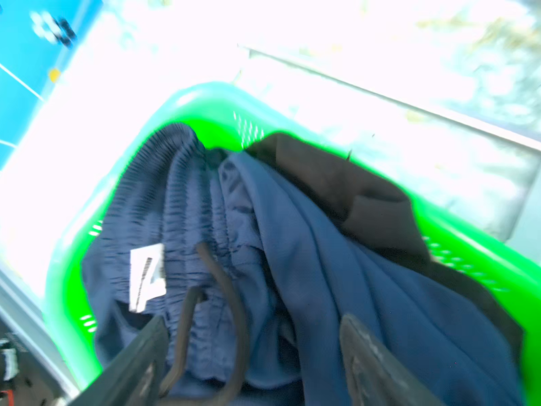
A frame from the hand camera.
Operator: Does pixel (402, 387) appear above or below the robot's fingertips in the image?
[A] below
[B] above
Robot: A
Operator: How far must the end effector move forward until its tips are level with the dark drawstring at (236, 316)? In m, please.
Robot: 0.016 metres.
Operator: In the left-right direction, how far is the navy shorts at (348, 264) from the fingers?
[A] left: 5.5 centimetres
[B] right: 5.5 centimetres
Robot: B
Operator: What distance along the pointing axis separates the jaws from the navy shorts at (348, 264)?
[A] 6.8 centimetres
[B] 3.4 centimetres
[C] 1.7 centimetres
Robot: B
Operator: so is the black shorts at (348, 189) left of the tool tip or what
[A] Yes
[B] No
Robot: B
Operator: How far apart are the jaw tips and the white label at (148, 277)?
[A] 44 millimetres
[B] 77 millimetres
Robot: B
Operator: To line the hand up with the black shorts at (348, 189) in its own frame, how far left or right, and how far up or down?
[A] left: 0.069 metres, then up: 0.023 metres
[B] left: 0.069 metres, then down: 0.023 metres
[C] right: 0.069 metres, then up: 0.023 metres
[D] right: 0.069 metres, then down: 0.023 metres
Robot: C
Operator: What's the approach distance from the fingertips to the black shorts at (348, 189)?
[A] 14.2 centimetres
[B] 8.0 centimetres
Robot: B
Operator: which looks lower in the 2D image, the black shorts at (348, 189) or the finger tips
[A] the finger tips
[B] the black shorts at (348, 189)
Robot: A
